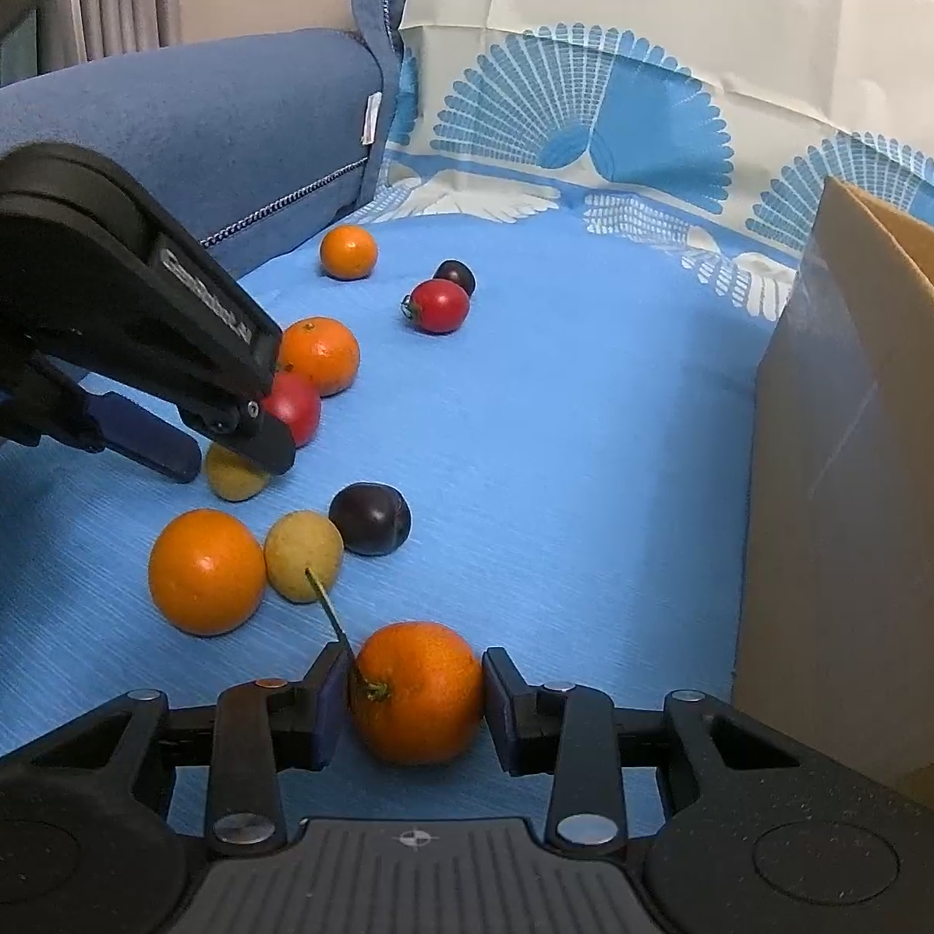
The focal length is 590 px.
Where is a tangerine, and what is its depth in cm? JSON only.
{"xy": [419, 691], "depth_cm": 12.3}
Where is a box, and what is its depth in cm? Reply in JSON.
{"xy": [889, 482], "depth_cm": 11.2}
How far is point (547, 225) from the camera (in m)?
0.424
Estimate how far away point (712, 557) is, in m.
0.212
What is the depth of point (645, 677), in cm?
17.7
